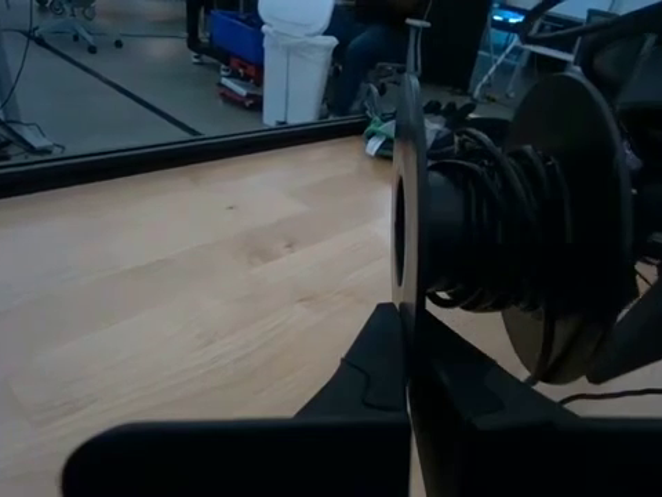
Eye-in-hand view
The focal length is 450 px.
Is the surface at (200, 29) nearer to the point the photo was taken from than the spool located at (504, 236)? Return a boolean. False
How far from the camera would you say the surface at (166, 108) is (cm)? Approx. 301.8 centimetres
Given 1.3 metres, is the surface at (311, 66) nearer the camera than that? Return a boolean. False
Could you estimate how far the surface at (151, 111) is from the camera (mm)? Approx. 2935 millimetres
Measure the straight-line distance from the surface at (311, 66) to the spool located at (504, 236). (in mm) Approx. 2799 millimetres
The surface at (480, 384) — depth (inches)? Approx. 2.6 inches
